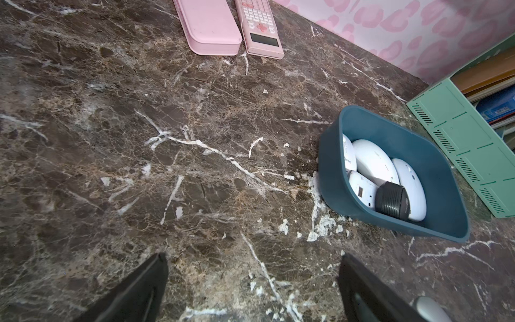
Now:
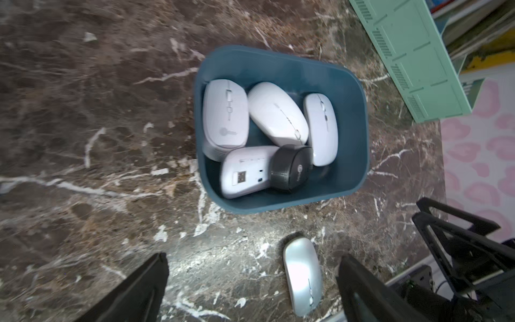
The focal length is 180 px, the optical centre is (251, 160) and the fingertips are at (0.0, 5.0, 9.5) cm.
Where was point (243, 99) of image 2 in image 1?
[351, 145]
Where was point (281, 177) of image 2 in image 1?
[391, 203]
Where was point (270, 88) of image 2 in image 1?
[368, 143]
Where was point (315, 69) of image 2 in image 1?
[403, 138]
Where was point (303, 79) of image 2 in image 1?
[389, 146]
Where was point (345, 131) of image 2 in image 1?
[432, 194]
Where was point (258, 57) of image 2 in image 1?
[369, 117]
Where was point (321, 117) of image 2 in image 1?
[409, 176]
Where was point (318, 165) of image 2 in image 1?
[411, 217]
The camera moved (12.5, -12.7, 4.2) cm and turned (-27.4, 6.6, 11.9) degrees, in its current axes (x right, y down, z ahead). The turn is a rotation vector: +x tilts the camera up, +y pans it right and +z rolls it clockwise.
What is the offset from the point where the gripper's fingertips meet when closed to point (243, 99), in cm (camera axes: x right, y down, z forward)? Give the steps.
In image 1: (351, 145)
Lens distortion: small
Corrected for the turn = (351, 145) rotated by (27.4, -6.6, -11.9) degrees = (326, 28)
Shift in x = 326 - 243 = 83 px
Pixels from centre = 326 - 251 = 75 px
Depth = (focal length * move right - pixels from centre * move ahead) / shift = (180 * 12.5 - 75 * 4.2) / 83 = (2250 - 315) / 83 = 1935 / 83 = 23.3 cm
Right of the camera ~ -1.0 cm
Down from the camera ~ -7.4 cm
Offset = (right, down, depth) - fingertips = (-1.0, -7.4, 23.3) - (0.0, 5.0, 9.5) = (-1.0, -12.4, 13.8) cm
If I closed now, would that point be between the fingertips? no
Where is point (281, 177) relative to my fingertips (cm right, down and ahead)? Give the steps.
In image 1: (391, 203)
Lens distortion: small
Corrected for the turn = (391, 203) rotated by (27.4, -6.6, -11.9) degrees = (361, 89)
Shift in y = 89 - 177 = -88 px
Pixels from centre = 89 - 160 = -71 px
Depth = (focal length * move down - pixels from centre * move ahead) / shift = (180 * (-12.7) - (-71) * 4.2) / (-88) = (-2286 - (-298.2)) / (-88) = -1987.8 / (-88) = 22.6 cm
Right of the camera ~ 3.7 cm
Down from the camera ~ 2.0 cm
Offset = (right, down, depth) - fingertips = (3.7, 2.0, 22.6) - (0.0, 5.0, 9.5) = (3.7, -3.0, 13.1) cm
If I closed now, would that point be between the fingertips? no
